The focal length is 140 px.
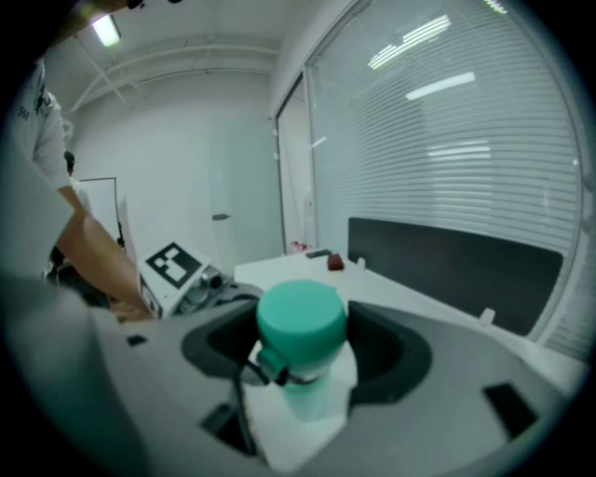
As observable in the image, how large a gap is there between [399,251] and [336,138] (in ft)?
2.313

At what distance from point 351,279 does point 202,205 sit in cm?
185.1

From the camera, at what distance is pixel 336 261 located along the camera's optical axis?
707 millimetres

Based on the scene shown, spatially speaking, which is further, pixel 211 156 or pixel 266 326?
pixel 211 156

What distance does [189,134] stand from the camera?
52.80 inches

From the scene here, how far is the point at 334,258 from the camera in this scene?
2.428ft

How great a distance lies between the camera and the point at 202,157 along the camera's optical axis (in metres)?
1.452

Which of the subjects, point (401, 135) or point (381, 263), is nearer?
point (401, 135)

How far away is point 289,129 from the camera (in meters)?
2.129

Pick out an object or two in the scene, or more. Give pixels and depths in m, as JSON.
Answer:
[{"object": "teal lid", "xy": [300, 321], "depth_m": 0.071}]

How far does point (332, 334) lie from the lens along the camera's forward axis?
0.224 feet

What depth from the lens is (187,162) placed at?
1397mm

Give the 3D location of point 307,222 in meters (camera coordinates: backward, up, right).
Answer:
(-2.417, 0.216, 0.128)

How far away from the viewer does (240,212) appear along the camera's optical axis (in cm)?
173.2

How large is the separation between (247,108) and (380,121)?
226.6cm

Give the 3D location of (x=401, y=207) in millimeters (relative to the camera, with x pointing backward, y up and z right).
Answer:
(-469, 106, 395)

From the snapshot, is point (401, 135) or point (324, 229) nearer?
point (401, 135)

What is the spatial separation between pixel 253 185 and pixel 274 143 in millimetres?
695
